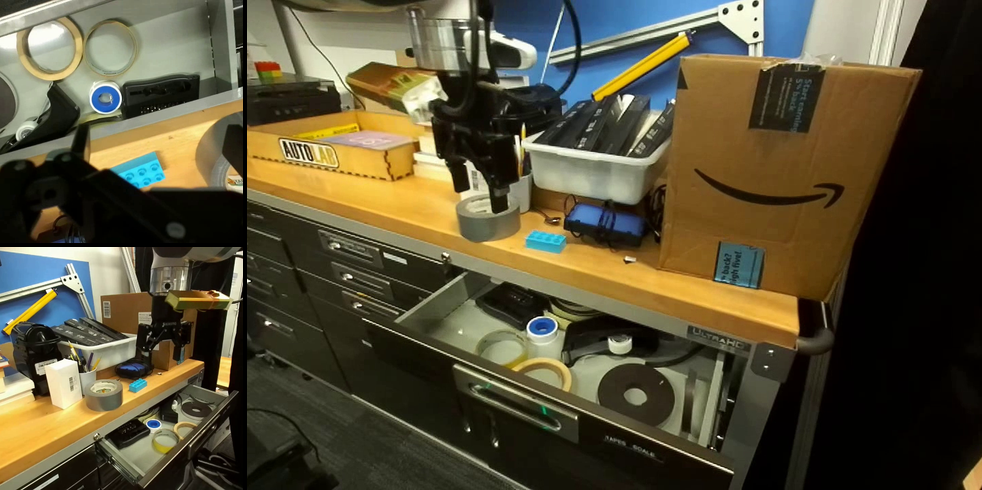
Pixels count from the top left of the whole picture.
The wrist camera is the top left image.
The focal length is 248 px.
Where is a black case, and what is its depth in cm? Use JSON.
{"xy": [161, 94], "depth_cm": 41.0}
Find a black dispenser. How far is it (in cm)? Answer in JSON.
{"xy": [48, 118], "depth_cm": 39.6}
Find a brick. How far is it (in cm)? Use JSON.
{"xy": [142, 170], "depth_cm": 30.0}
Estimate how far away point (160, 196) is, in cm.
8.8
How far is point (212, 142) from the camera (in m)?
0.29
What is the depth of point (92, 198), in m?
0.09
